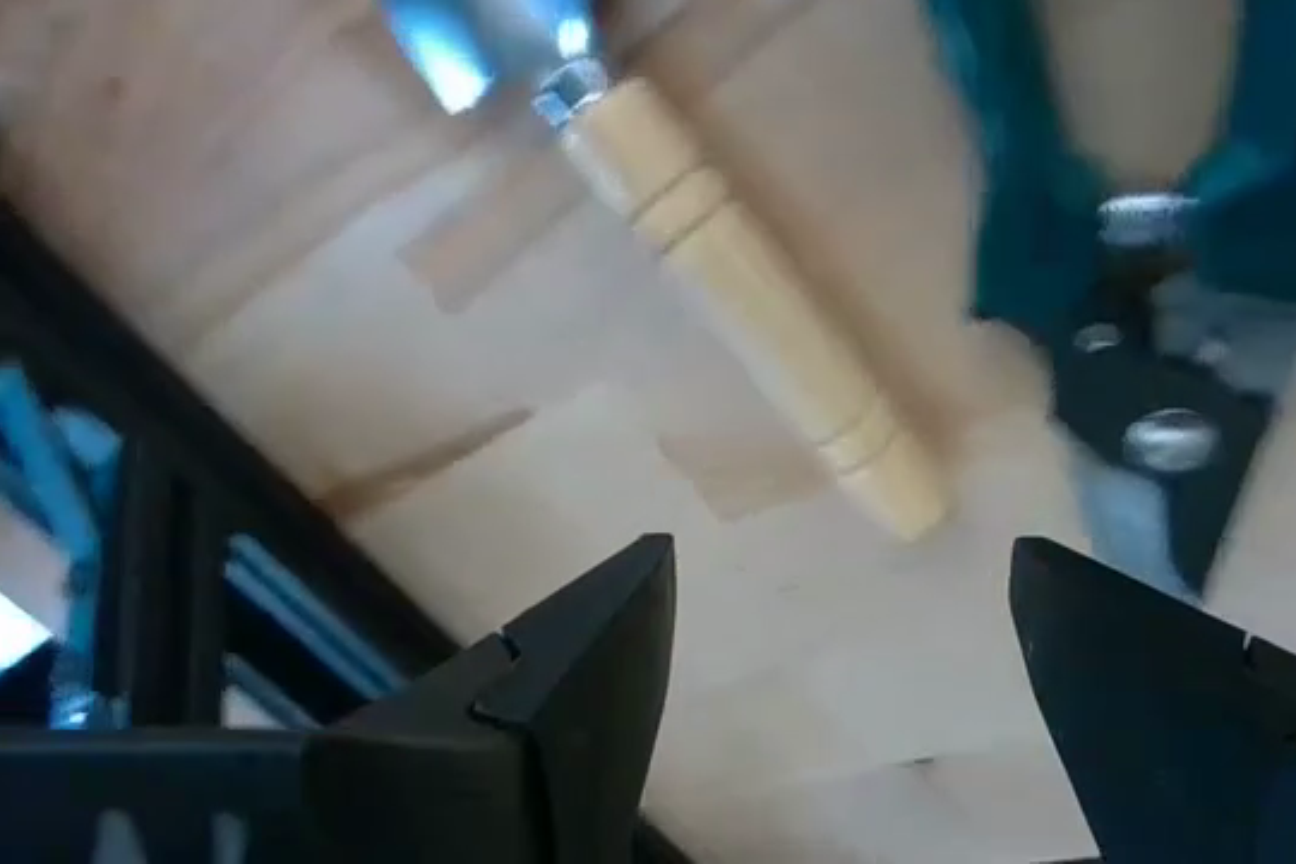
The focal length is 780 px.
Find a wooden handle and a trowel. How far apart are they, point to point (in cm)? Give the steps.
Wooden handle: at (630, 145), depth ~ 12.8 cm
Trowel: at (481, 46), depth ~ 12.8 cm
Difference in the image plane ~ 3.0 cm
Depth difference = 12.8 - 12.8 = 0.0 cm
Distance = sqrt(difference in the image plane**2 + depth difference**2) = sqrt(3.0**2 + 0.0**2) = 3.0 cm
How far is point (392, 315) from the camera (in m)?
0.166
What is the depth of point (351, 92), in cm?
14.0
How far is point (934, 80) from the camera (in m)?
0.119
